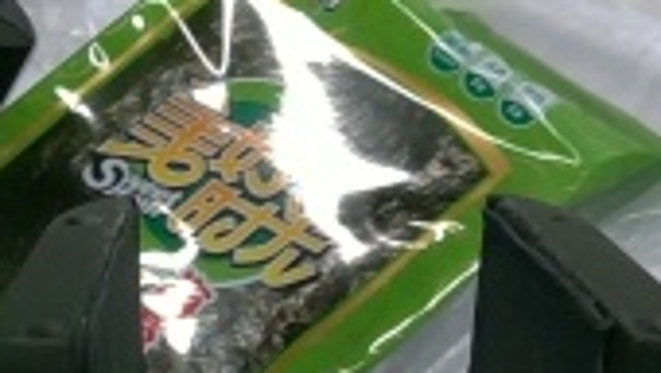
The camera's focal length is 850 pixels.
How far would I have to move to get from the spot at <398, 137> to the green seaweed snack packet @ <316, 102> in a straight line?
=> Somewhere around 2 centimeters.
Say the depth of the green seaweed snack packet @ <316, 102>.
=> It's about 18 centimeters away.
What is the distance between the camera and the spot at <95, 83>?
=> It's about 19 centimeters away.
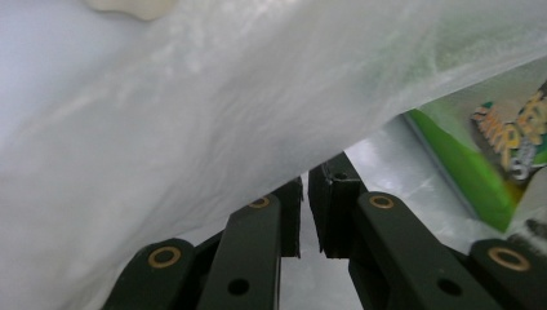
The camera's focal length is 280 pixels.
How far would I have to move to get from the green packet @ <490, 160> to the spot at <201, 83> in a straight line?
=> Somewhere around 13 centimeters.
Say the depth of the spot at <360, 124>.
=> It's about 12 centimeters away.
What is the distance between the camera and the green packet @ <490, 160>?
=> It's about 12 centimeters away.
